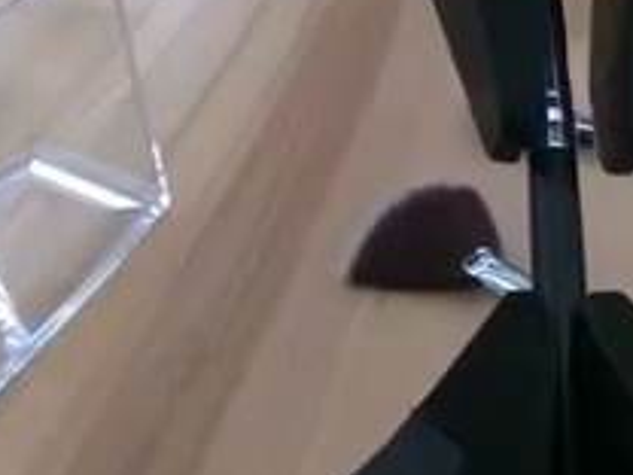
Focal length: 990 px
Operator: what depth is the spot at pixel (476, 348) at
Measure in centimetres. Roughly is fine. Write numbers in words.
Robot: Nine centimetres.
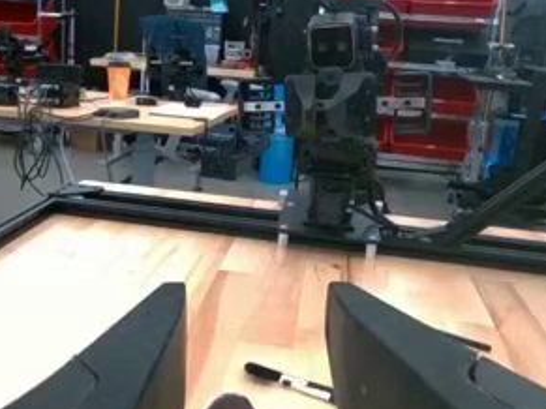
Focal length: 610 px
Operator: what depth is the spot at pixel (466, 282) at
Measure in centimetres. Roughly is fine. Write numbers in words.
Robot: Seventy centimetres.
